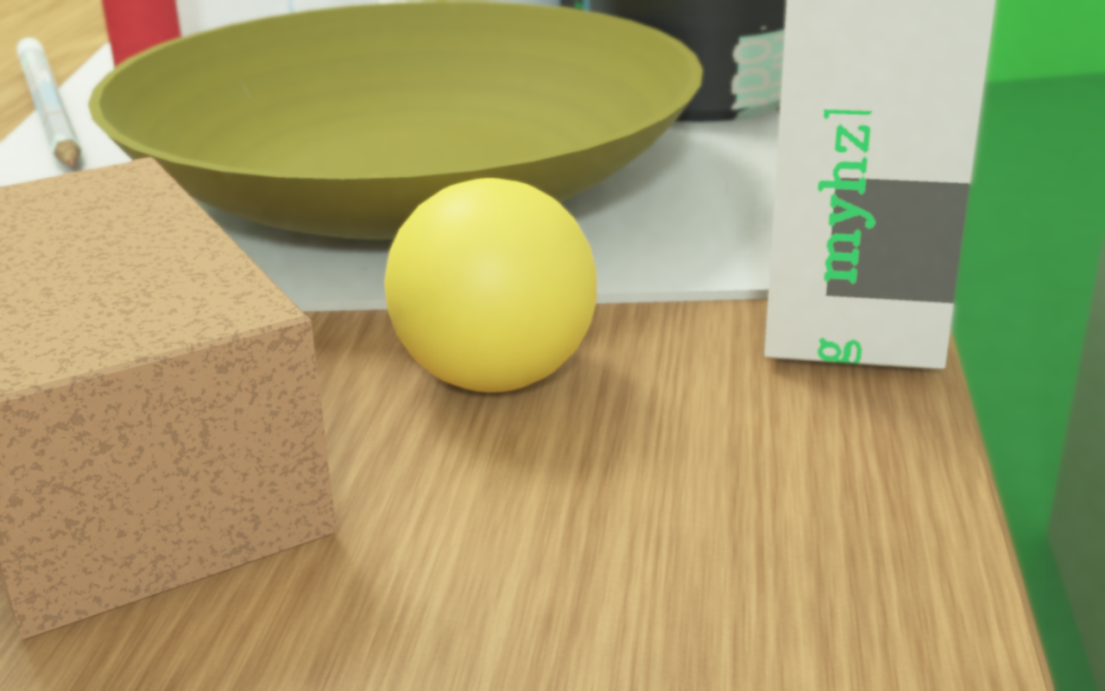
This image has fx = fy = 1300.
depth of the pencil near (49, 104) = 16.9in
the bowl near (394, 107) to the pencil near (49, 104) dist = 4.5in
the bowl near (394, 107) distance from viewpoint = 16.7in
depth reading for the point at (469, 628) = 8.3in
